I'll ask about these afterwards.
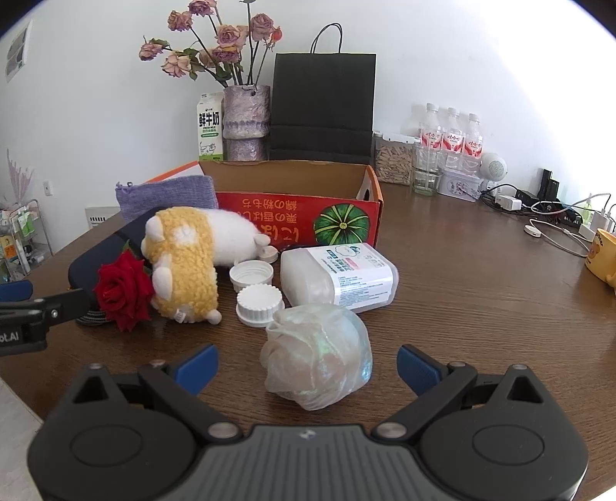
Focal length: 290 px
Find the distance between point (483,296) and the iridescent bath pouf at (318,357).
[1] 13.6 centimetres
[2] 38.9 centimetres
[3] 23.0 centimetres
3
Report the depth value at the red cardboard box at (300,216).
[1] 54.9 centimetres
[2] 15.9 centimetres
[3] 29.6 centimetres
3
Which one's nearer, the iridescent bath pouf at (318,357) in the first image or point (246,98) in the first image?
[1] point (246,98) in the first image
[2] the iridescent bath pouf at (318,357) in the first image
2
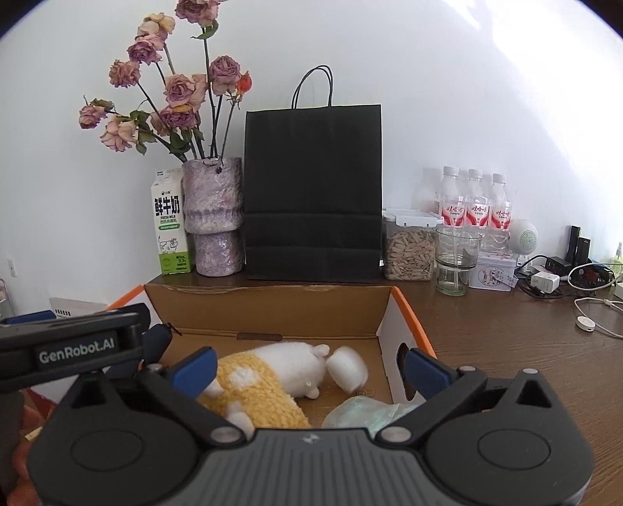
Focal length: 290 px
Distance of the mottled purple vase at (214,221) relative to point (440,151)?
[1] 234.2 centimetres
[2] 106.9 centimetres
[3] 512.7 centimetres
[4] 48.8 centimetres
4
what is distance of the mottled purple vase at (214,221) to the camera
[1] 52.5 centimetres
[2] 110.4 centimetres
1
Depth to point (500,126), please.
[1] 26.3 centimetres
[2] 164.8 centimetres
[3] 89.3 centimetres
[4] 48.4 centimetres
4
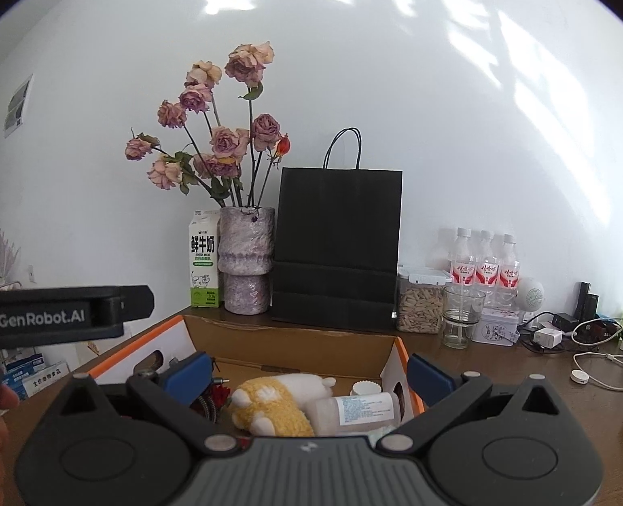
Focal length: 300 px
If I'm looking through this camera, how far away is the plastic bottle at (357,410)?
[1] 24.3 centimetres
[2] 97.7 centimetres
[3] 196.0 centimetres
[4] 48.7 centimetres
1
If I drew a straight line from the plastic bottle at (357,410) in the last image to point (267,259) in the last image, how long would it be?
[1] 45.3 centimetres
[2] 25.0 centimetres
1
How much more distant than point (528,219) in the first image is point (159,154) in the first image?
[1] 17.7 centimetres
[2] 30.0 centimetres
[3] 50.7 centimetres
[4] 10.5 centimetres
2
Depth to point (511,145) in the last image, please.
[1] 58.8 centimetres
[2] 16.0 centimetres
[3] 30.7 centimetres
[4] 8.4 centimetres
1
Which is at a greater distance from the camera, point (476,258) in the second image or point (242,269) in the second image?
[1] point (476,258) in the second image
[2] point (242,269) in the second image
2
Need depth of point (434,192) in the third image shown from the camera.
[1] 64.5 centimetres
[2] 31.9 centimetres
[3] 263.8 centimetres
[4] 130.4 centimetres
1
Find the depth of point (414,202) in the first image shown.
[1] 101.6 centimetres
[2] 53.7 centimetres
2
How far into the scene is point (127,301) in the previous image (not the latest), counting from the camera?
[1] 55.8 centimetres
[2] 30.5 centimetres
2
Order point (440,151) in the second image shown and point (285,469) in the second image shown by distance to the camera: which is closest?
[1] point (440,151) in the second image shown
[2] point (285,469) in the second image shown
2
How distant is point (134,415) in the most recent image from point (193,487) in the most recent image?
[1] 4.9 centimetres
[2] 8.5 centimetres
1
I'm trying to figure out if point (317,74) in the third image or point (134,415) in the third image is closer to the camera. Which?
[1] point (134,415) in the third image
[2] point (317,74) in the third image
1
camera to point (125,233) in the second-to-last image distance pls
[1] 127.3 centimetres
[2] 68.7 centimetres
2
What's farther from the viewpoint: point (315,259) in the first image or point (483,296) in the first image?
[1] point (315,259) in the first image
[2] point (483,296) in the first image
2
